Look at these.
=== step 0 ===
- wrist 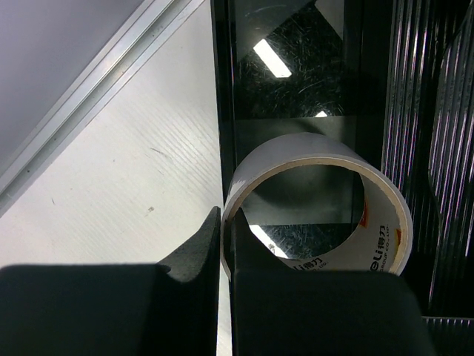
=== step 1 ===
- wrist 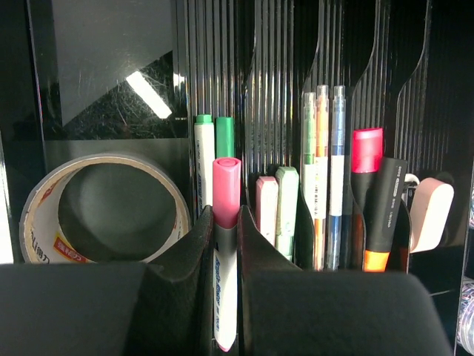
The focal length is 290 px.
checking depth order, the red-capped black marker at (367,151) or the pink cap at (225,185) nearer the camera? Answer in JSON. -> {"estimate": "pink cap"}
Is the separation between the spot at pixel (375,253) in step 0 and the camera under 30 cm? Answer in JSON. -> {"estimate": true}
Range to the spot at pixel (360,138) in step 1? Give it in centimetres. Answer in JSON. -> {"estimate_cm": 22.3}
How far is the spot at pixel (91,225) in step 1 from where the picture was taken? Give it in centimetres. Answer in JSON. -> {"estimate_cm": 19.0}
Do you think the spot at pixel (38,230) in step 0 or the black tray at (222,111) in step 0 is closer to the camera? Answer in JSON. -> {"estimate": "black tray at (222,111) in step 0"}
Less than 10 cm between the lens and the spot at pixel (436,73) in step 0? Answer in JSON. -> {"estimate": false}
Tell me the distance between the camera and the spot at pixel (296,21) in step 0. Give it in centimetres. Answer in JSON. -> {"estimate_cm": 18.7}
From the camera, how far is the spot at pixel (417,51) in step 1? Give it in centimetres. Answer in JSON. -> {"estimate_cm": 21.3}
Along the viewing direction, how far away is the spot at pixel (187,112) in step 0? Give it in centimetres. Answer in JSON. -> {"estimate_cm": 21.2}
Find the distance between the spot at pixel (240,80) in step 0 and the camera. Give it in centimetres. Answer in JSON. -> {"estimate_cm": 20.0}
